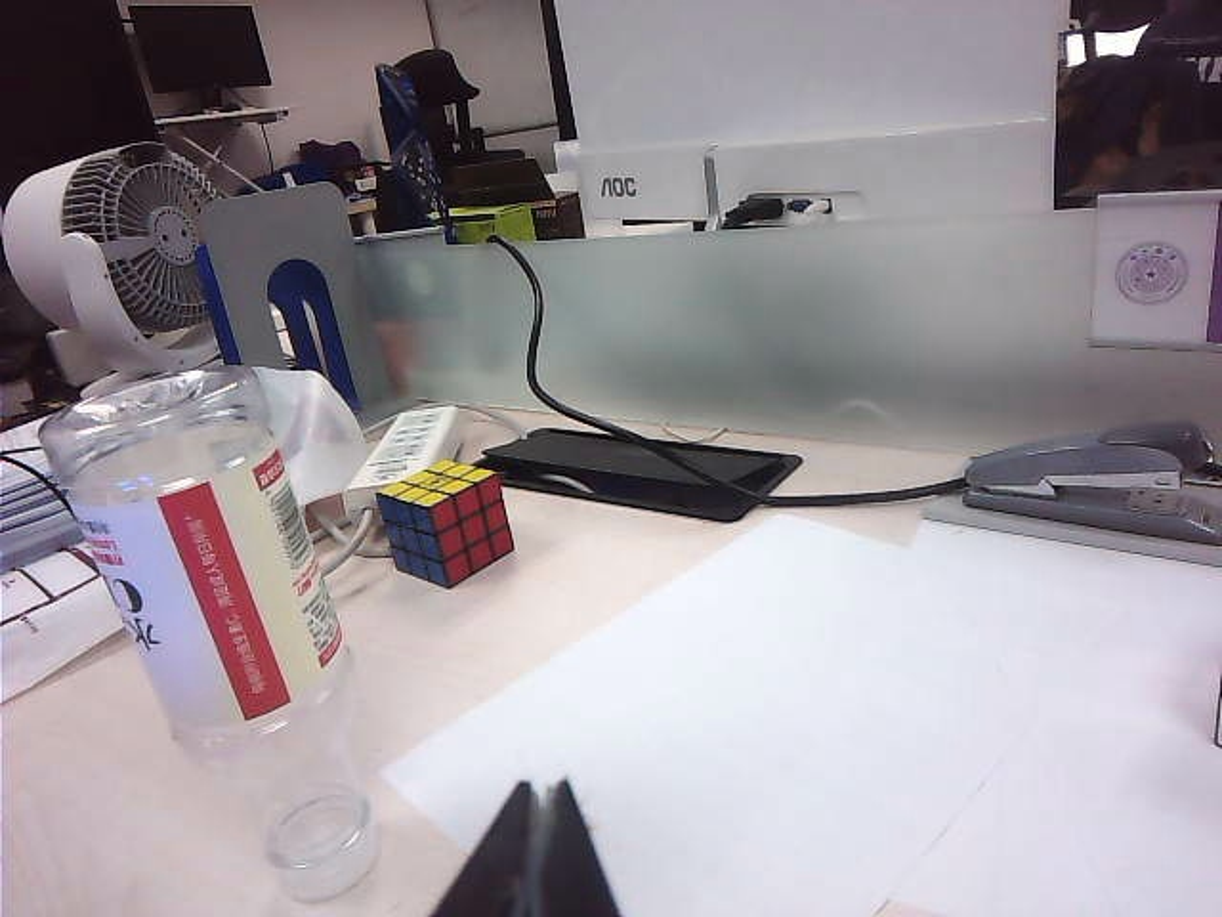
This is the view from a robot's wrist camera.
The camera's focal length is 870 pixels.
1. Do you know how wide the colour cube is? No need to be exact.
3 in.
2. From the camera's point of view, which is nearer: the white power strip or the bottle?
The bottle.
